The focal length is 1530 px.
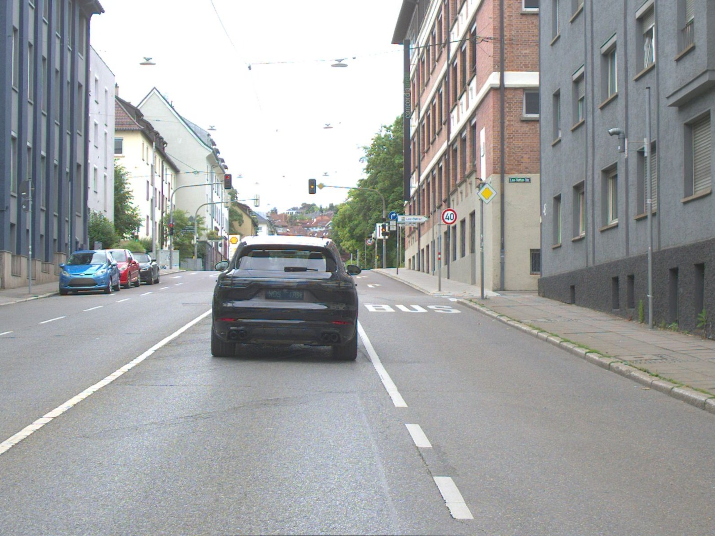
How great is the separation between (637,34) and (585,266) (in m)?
7.51

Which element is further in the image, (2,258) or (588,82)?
(2,258)

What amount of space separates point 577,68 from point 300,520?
31019 mm

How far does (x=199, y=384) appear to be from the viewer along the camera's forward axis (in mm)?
16779

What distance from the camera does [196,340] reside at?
79.6 feet

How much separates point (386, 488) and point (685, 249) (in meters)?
17.8

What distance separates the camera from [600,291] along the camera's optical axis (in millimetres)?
34538

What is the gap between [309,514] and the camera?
8783 mm

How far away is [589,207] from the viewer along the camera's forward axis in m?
36.7

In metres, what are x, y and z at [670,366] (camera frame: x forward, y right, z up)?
(19.92, 4.05, -1.26)

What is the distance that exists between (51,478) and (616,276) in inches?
943

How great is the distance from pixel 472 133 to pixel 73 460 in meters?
55.9

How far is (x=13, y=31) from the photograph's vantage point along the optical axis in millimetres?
52875

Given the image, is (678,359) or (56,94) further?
(56,94)

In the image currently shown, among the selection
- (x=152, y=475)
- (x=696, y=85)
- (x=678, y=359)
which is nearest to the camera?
(x=152, y=475)

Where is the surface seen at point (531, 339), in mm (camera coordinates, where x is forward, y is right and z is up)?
(26836, 3041, -1248)

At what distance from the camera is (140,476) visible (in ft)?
33.2

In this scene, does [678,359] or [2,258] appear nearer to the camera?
[678,359]

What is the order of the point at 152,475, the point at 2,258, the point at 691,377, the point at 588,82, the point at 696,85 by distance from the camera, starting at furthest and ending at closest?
the point at 2,258, the point at 588,82, the point at 696,85, the point at 691,377, the point at 152,475

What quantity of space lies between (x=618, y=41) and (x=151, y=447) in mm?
23326

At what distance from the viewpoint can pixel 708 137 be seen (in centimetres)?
2562

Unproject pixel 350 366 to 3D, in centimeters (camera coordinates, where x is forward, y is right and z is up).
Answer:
(2005, -9, -128)

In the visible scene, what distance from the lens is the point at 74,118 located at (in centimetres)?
6463
